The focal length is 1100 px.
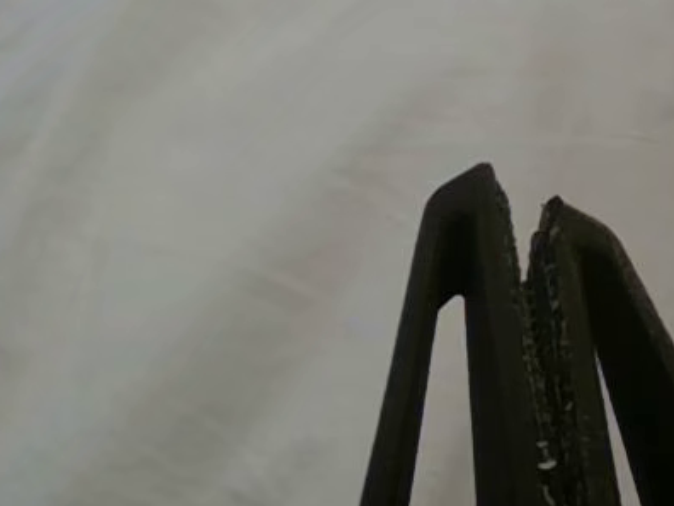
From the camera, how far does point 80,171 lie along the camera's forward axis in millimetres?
374

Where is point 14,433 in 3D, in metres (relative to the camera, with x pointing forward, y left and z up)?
(0.359, 0.100, -0.057)

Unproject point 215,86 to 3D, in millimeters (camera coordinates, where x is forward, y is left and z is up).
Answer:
(380, 40, 56)

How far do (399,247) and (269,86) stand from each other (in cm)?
7.9

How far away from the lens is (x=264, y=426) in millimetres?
338

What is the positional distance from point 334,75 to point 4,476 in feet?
0.542

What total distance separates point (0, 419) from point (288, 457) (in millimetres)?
95

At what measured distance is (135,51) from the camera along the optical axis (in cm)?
38.6

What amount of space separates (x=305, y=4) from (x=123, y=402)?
5.98 inches

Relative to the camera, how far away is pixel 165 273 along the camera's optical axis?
13.92 inches

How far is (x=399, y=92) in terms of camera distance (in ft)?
1.145

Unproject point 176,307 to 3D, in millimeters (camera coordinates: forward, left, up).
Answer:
(349, 48, -17)

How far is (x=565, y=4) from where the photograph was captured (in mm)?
352

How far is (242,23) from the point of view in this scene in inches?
15.56

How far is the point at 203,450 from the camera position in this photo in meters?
0.341

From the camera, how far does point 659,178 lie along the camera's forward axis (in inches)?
13.32
